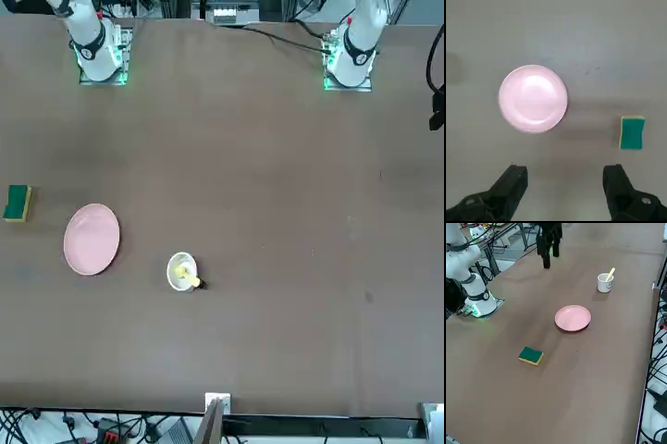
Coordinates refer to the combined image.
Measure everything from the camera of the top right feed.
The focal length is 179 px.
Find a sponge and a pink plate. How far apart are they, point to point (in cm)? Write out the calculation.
Sponge: at (632, 134), depth ≈ 54.2 cm
Pink plate: at (533, 99), depth ≈ 53.8 cm
Offset in the image plane ≈ 31.9 cm
Depth offset = 54.2 − 53.8 = 0.4 cm
Total distance = √(offset in the image plane² + depth offset²) = √(31.9² + 0.4²) = 31.9 cm
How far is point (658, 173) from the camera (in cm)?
59.8
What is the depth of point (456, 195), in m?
0.61
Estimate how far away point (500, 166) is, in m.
0.59
